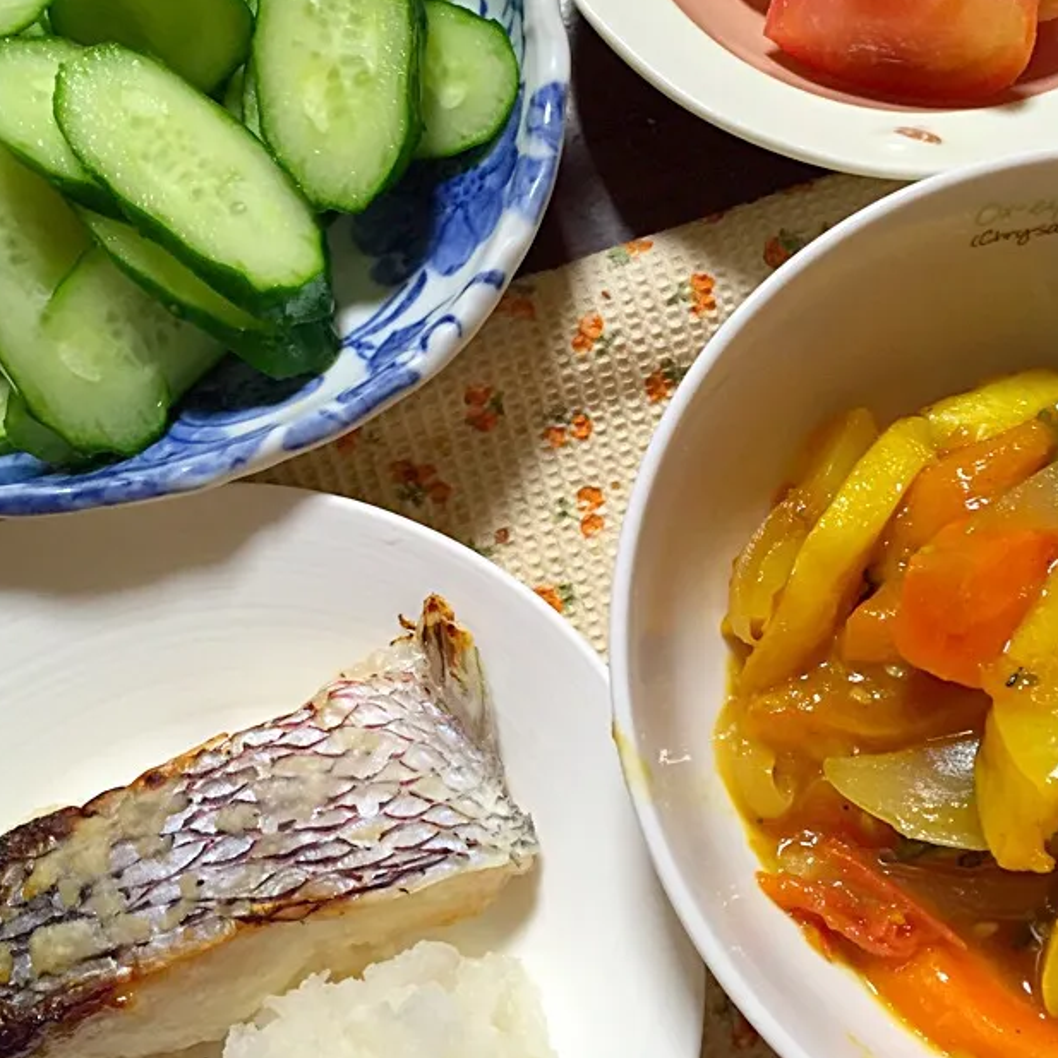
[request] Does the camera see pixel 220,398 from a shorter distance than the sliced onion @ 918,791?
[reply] No
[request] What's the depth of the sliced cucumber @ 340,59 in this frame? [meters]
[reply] Around 0.405 meters
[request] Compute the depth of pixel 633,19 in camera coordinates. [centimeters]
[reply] Around 40.5 centimeters
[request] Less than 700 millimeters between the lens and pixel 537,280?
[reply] Yes
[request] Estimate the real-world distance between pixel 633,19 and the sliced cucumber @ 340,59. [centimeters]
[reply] Around 5.1 centimeters
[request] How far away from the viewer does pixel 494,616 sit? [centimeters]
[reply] Around 40.1 centimeters
